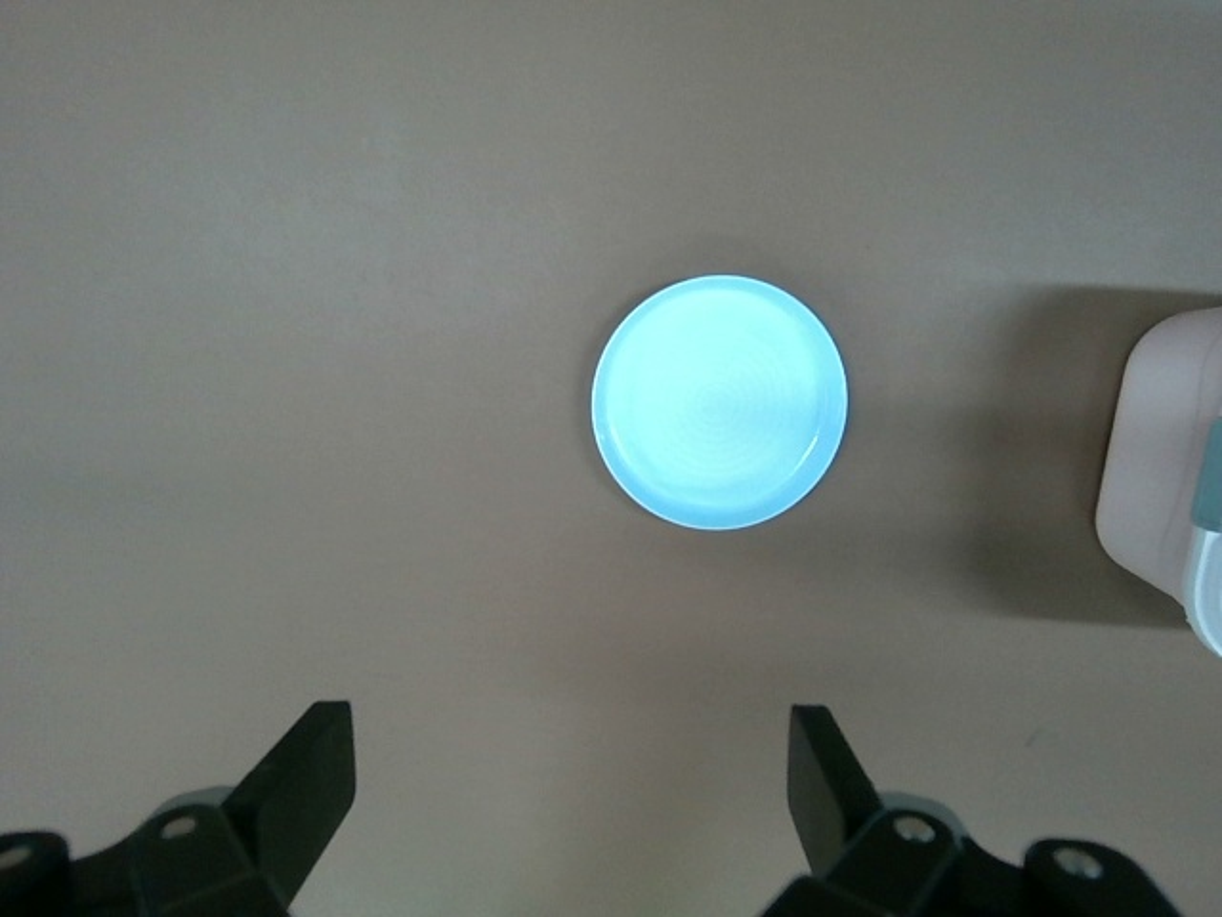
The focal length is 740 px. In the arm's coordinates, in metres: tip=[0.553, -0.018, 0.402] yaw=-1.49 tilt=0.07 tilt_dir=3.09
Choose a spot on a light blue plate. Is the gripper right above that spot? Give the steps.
Light blue plate: at (718, 381)
Where the gripper would land: (608, 469)
Error right in the image ≈ 0.083 m
Error up in the image ≈ 0.062 m
Image right, in the arm's axes = (cos(yaw), sin(yaw)) = (cos(-1.49), sin(-1.49)) = (0.081, -0.997)
Image up, in the arm's axes = (-sin(yaw), cos(yaw)) = (0.997, 0.081)
Move = error right * image right + error up * image up = 0.083 * (0.081, -0.997) + 0.062 * (0.997, 0.081) = (0.069, -0.078) m
Target = tip + move = (0.553, -0.018) + (0.069, -0.078) = (0.622, -0.096) m
Length of the move = sqrt(0.069^2 + (-0.078)^2) = 0.104 m
Lined up (within 0.02 m)? 0.104 >= 0.02, so no
